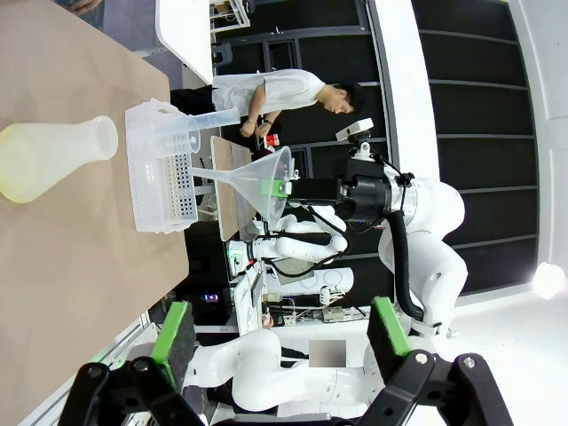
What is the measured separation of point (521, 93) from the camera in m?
3.961

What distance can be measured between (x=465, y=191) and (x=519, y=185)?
1.095 meters

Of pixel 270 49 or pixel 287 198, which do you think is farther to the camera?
pixel 270 49

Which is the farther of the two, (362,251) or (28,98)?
(362,251)

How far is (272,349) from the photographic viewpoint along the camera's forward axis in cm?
76.1

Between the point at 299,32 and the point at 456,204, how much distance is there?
5.232 meters

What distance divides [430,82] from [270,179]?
4.768 m

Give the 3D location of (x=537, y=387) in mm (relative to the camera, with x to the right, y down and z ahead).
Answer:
(2634, 1749, 2213)

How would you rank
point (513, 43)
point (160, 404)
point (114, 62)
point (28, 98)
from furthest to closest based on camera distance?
point (513, 43)
point (114, 62)
point (28, 98)
point (160, 404)

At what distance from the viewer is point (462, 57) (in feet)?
13.154

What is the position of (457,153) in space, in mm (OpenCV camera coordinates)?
(2610, -981, 4255)

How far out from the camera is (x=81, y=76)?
1.461 ft

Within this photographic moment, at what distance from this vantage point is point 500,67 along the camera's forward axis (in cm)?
394.9

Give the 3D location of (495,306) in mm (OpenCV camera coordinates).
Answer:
(3258, 1349, 4041)

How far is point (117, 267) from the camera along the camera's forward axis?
0.549 meters

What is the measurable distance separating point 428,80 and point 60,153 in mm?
4927

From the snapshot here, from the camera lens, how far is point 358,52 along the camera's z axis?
15.372 feet

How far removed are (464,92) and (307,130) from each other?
255.3 centimetres

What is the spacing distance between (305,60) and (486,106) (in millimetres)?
3012

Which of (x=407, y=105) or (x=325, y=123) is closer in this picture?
(x=407, y=105)

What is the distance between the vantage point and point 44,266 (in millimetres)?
358

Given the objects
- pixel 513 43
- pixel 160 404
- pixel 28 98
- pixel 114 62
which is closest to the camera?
pixel 160 404

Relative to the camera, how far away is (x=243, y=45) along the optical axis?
15.798ft
